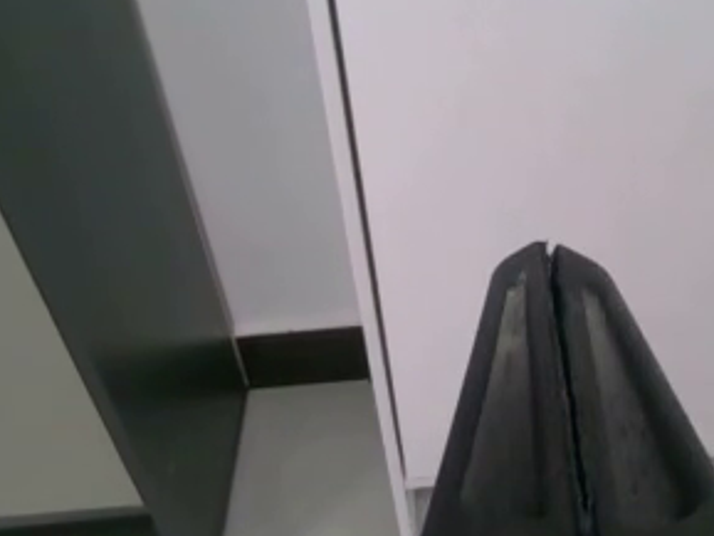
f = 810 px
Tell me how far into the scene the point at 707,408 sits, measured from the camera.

50 centimeters

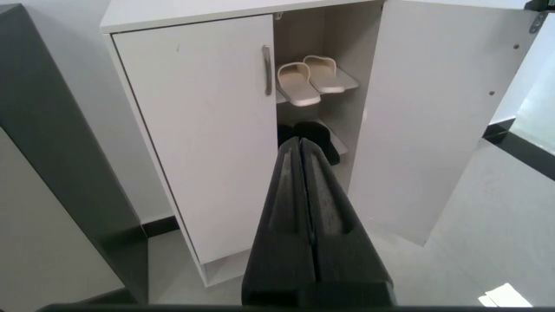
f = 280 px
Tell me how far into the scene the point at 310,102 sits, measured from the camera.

56 centimeters

